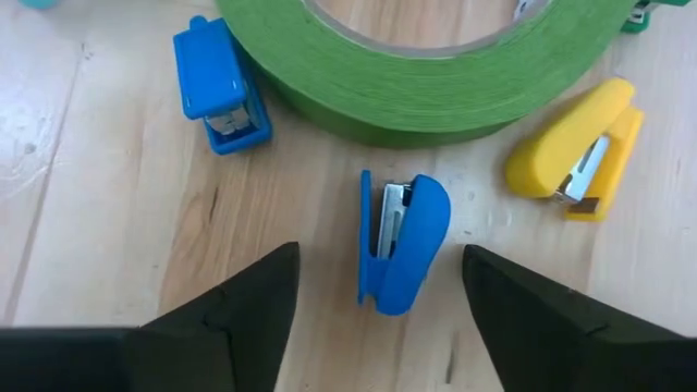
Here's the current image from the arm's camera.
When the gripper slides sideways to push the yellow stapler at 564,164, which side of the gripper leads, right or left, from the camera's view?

right

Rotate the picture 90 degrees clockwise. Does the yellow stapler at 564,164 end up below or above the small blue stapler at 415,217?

below

